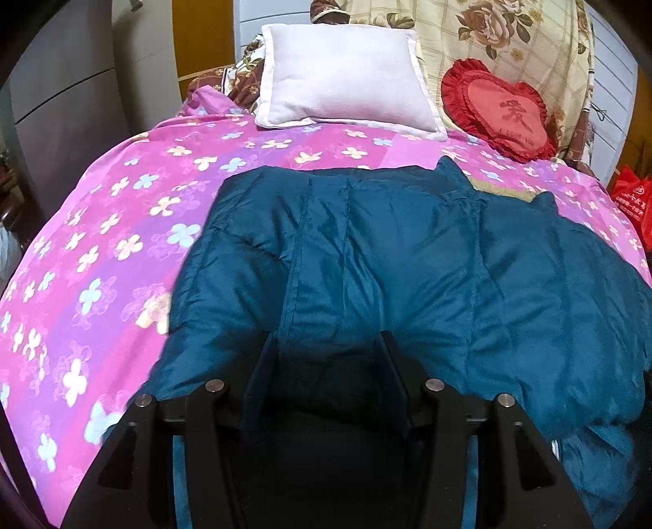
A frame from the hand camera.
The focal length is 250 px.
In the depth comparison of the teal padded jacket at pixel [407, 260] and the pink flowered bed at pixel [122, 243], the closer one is the teal padded jacket.
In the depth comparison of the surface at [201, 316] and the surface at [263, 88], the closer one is the surface at [201, 316].
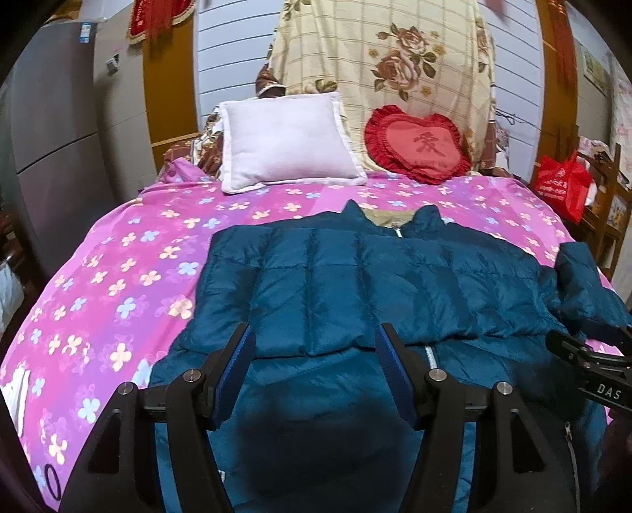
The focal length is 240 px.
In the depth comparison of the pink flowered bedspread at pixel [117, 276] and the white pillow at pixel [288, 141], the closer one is the pink flowered bedspread.
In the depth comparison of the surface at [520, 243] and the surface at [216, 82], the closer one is the surface at [520, 243].
